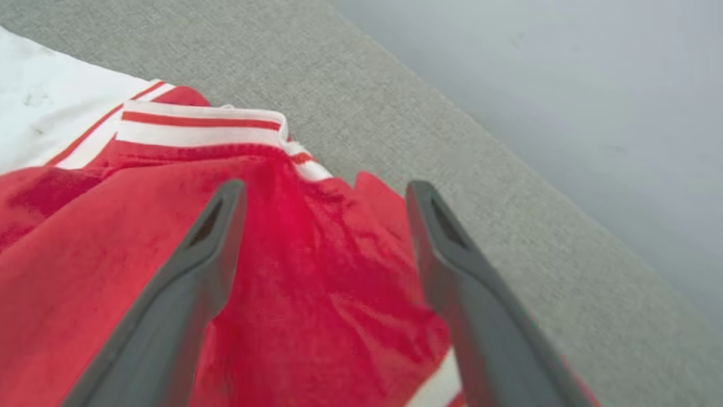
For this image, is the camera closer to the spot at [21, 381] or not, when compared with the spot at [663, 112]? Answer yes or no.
yes
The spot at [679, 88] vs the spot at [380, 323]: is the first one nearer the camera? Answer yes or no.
no
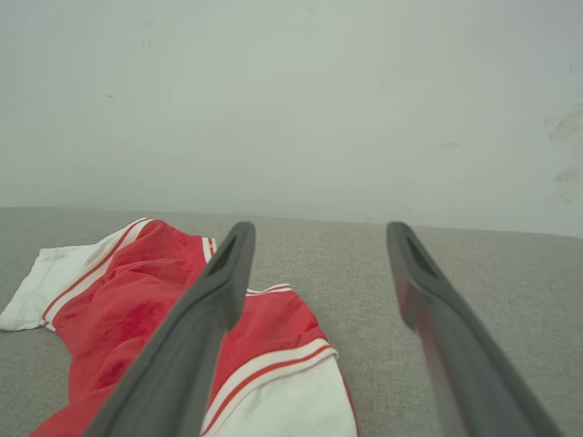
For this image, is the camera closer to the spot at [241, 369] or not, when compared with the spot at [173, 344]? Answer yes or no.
no
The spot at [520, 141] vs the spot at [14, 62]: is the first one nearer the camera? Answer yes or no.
yes
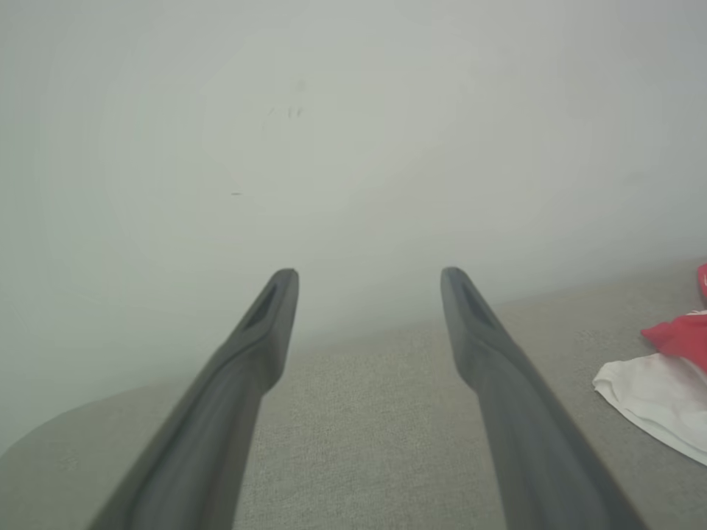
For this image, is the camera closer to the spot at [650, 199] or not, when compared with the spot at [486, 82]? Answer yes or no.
no
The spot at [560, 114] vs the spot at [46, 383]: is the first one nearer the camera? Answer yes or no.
yes
